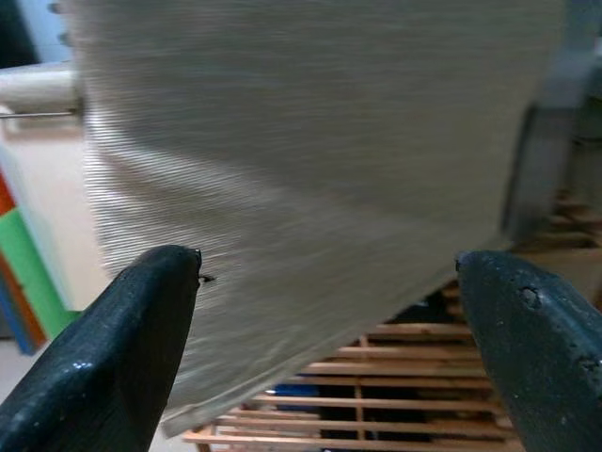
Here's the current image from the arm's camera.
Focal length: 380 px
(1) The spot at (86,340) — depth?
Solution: It's 5.9 cm away.
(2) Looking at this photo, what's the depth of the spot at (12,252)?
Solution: That's 91.8 cm.
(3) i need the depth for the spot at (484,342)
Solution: The spot at (484,342) sits about 8.8 cm away.
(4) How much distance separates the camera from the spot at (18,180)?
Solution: About 89.8 cm.
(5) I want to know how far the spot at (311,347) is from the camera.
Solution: It's roughly 24.9 cm from the lens.
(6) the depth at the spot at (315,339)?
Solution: Around 24.9 cm.
